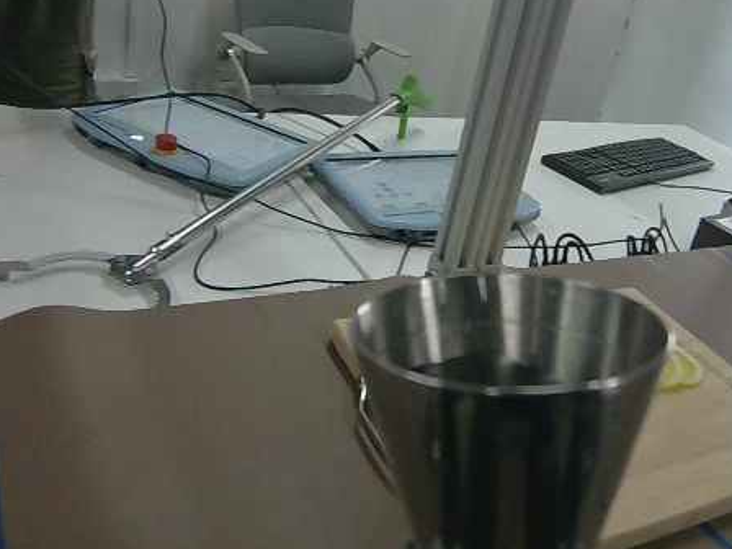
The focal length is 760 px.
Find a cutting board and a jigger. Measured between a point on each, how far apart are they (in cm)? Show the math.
Cutting board: pixel (719, 450), depth ~ 55.1 cm
Jigger: pixel (494, 422), depth ~ 20.4 cm
Gap across the image ~ 23.0 cm
Depth gap = 55.1 - 20.4 = 34.7 cm
Distance = sqrt(gap across the image**2 + depth gap**2) = sqrt(23.0**2 + 34.7**2) = 41.6 cm
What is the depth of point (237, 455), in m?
0.463
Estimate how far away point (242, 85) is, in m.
2.236
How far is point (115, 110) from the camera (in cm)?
109.9
